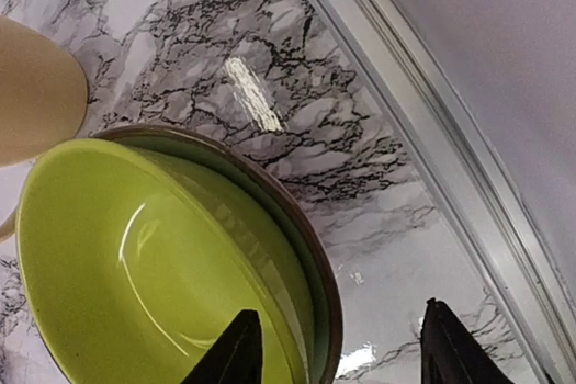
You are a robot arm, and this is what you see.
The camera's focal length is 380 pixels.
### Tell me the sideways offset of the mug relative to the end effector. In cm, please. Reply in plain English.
The left-right offset of the mug with respect to the end effector is 14.3 centimeters left.

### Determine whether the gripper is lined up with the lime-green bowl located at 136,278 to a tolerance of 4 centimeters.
no

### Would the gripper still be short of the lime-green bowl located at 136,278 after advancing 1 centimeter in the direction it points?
yes

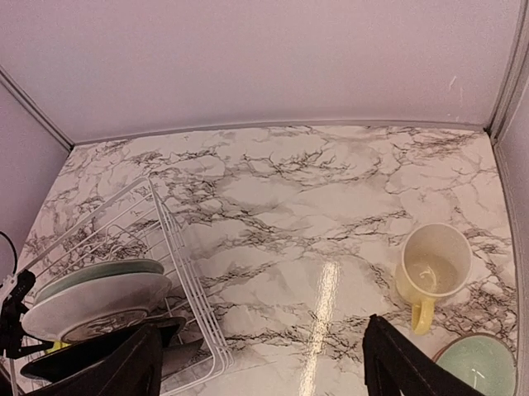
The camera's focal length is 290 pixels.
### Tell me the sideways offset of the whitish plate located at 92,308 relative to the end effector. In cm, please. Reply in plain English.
The left-right offset of the whitish plate located at 92,308 with respect to the end effector is 17.1 centimeters left.

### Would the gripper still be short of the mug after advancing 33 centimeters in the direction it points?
no

